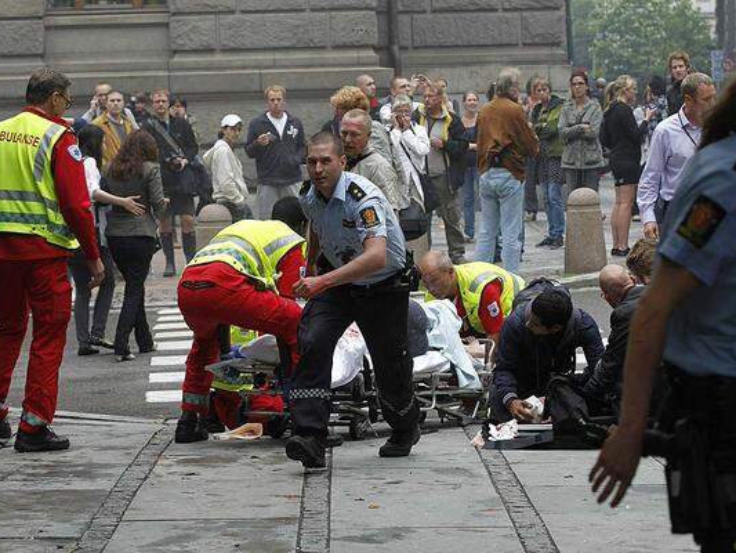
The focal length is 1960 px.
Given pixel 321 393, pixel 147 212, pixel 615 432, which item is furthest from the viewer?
pixel 147 212

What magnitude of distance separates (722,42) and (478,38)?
34848 mm

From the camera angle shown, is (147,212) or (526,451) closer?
(526,451)

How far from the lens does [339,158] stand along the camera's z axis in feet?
27.8

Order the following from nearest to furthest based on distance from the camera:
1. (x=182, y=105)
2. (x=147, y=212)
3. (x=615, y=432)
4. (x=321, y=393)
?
(x=615, y=432), (x=321, y=393), (x=147, y=212), (x=182, y=105)

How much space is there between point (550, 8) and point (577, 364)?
15.0 meters

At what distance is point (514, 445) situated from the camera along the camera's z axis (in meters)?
8.87

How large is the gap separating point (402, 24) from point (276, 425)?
17.6m

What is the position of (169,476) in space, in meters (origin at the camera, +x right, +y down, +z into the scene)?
(-0.84, 0.85, 8.29)

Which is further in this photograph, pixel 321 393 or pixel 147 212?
pixel 147 212

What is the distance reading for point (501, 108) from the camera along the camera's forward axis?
54.6 feet

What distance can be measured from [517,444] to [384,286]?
1.02 metres

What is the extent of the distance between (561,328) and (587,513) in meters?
2.13

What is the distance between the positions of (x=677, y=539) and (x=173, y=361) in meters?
6.92

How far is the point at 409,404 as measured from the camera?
28.7ft

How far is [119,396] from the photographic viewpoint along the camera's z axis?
1170 cm

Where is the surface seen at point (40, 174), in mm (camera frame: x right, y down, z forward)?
(-1518, -471, 9080)

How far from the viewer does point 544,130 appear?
2024 centimetres

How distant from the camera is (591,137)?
62.6 feet

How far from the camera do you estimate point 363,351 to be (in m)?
9.51

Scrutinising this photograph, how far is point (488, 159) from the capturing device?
646 inches

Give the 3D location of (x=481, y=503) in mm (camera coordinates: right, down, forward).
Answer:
(432, 866, 7451)
